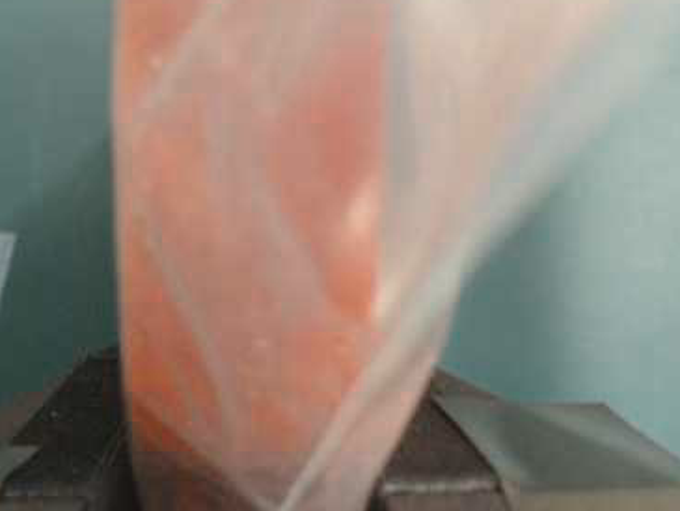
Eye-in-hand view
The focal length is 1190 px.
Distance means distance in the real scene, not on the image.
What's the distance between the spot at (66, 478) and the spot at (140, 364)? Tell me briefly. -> approx 0.5 in
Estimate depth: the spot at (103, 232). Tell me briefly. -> Its depth is about 6.2 in.
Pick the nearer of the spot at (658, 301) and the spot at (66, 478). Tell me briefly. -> the spot at (66, 478)
